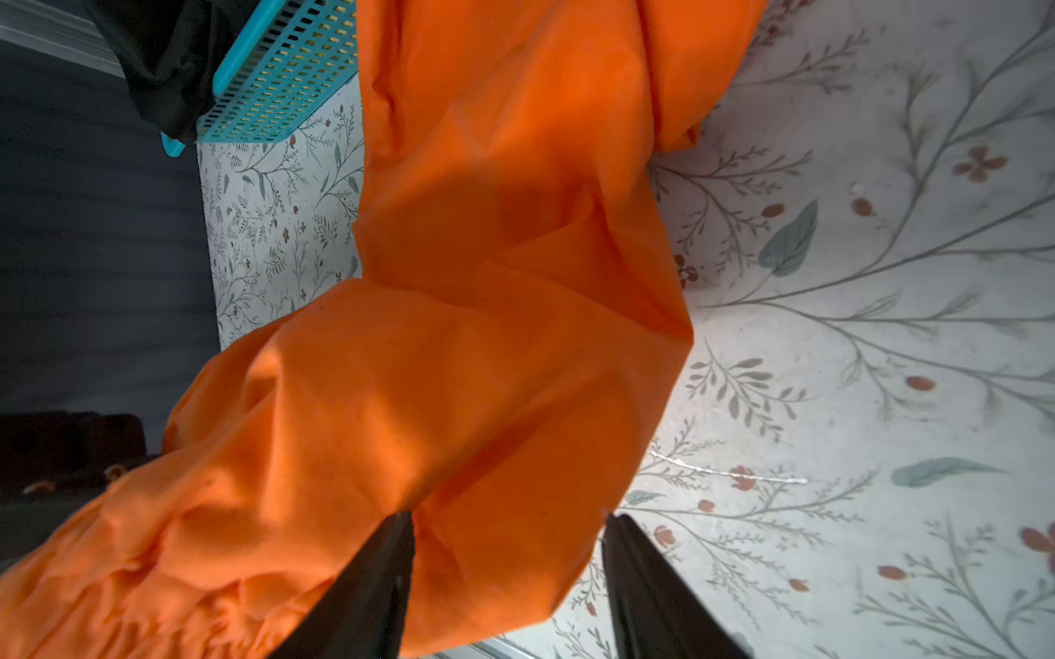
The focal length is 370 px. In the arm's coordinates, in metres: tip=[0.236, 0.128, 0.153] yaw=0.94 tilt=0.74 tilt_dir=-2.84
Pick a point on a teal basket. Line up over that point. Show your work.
Teal basket: pixel (291, 60)
Where the gripper would land: (667, 406)
Error right in the image: about -0.276 m
Error up in the image: about 0.238 m
Image right, in the arm's axes = (cos(yaw), sin(yaw)) = (cos(0.94), sin(0.94)) = (0.590, 0.808)
Image up, in the arm's axes = (-sin(yaw), cos(yaw)) = (-0.808, 0.590)
Move = error right * image right + error up * image up = -0.276 * (0.590, 0.808) + 0.238 * (-0.808, 0.590) = (-0.355, -0.083) m
Goal = tip + move = (0.236, 0.128) + (-0.355, -0.083) = (-0.119, 0.045) m
Distance to move = sqrt((-0.355)^2 + (-0.083)^2) = 0.365 m
Lined up before moving (within 0.02 m)? 0.365 >= 0.02, so no
